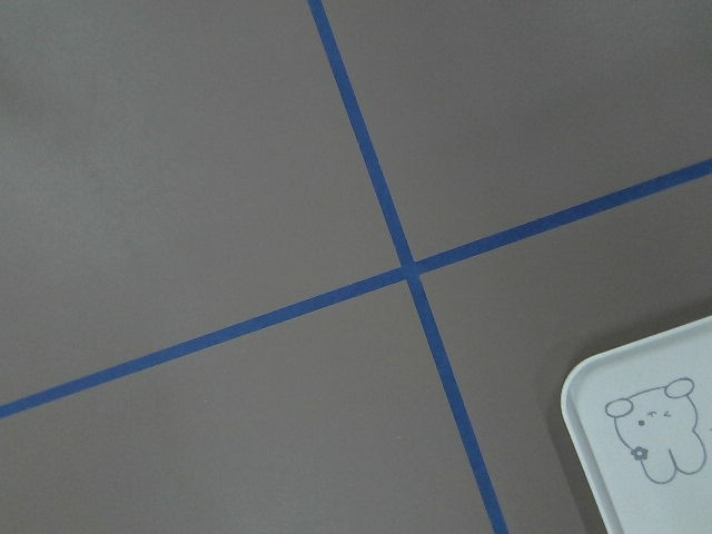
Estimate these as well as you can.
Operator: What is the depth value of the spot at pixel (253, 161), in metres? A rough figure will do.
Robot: 0.40
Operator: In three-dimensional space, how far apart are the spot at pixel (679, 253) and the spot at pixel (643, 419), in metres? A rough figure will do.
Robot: 0.12
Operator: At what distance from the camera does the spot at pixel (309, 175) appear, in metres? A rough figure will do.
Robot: 0.39
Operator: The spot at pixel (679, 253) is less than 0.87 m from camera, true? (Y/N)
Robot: Y
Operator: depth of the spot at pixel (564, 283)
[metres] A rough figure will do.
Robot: 0.36
